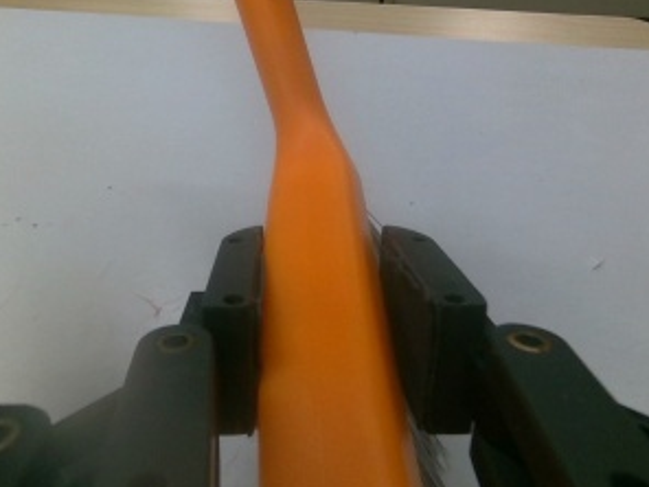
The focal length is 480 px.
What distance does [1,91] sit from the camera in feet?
0.906

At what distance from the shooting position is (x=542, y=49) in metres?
0.292

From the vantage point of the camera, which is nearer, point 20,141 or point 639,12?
point 20,141

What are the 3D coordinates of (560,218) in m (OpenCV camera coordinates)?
(0.094, -0.010, 0.200)

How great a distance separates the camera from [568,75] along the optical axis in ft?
0.892

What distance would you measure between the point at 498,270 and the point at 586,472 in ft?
0.451

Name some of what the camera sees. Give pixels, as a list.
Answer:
- brush (308, 194)

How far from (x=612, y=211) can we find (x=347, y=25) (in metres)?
0.253

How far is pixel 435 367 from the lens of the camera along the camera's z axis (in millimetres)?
77

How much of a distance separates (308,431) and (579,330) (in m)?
0.127

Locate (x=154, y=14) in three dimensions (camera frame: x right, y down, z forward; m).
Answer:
(-0.149, -0.201, 0.401)

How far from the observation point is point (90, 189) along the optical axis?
0.697 feet

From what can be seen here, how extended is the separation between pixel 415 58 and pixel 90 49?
0.217 metres

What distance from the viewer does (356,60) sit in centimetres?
29.0

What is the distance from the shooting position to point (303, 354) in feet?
0.263

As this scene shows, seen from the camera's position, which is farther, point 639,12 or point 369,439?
point 639,12

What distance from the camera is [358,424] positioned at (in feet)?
0.236

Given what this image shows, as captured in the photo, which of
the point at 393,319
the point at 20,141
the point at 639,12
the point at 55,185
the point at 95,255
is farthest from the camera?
the point at 639,12
